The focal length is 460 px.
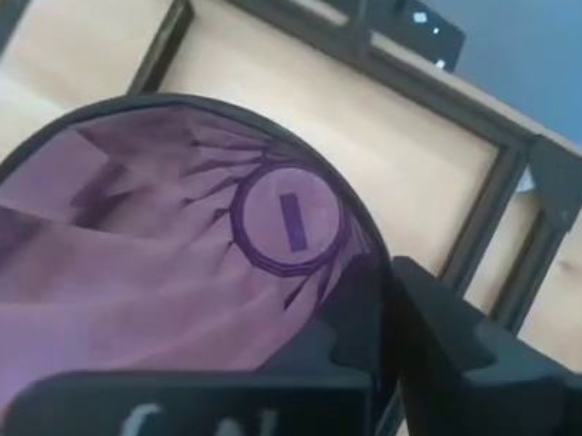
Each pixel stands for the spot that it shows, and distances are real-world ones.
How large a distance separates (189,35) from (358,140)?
0.16 meters

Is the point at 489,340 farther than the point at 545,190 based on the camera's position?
No

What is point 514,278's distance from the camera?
37.1cm

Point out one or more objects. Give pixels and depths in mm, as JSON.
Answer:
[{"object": "tumbler", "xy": [169, 259], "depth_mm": 116}]

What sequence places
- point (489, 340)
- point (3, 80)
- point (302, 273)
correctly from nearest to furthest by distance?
point (489, 340), point (302, 273), point (3, 80)

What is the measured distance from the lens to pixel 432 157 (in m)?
0.39

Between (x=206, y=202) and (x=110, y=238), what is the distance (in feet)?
0.08

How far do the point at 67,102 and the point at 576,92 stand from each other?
121.7 cm

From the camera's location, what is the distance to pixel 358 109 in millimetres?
386

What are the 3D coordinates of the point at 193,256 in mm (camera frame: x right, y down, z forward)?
(-23, 9, 116)

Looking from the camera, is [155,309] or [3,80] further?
[3,80]

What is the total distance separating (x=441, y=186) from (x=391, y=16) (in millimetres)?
147

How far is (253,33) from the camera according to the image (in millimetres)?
384

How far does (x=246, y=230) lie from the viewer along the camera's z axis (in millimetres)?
115

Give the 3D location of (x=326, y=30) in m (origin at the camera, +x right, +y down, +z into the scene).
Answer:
(0.030, -0.153, 0.376)

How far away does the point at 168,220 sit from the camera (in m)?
0.12

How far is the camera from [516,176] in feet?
1.20

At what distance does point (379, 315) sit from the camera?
0.08 meters
